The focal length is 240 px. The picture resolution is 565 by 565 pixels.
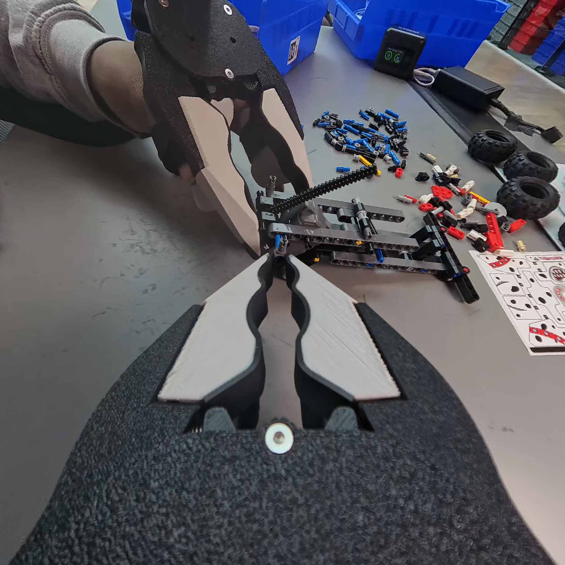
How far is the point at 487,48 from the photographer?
3410mm

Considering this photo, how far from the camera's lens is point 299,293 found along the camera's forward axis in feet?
0.334

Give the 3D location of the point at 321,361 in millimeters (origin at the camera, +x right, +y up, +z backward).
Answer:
(12, -24, -73)

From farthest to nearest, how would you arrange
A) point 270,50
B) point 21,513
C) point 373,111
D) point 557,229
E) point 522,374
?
point 373,111 → point 270,50 → point 557,229 → point 522,374 → point 21,513

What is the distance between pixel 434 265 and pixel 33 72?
35.1 cm

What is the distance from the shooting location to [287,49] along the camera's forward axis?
1.230 ft

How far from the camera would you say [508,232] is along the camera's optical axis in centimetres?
27.3

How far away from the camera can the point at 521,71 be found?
2993 millimetres

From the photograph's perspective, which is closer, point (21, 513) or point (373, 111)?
point (21, 513)

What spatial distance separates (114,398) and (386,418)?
0.225 feet

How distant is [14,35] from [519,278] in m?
0.454

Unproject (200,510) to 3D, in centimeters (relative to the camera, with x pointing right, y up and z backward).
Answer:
(-1.4, -3.9, -4.2)

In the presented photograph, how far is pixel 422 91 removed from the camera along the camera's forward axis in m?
0.455

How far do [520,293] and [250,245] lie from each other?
0.255 meters

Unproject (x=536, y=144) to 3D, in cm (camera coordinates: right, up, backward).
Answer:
(41.4, 22.5, -39.9)

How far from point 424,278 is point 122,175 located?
0.308 m

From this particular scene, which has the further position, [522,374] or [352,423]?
[522,374]

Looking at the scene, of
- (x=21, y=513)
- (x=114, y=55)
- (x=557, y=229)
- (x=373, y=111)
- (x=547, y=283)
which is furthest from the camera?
(x=373, y=111)

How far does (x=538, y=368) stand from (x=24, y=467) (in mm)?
340

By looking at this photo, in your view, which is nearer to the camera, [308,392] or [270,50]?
[308,392]

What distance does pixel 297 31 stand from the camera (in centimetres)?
37.9

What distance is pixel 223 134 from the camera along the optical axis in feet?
0.497

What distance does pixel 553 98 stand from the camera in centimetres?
262.3
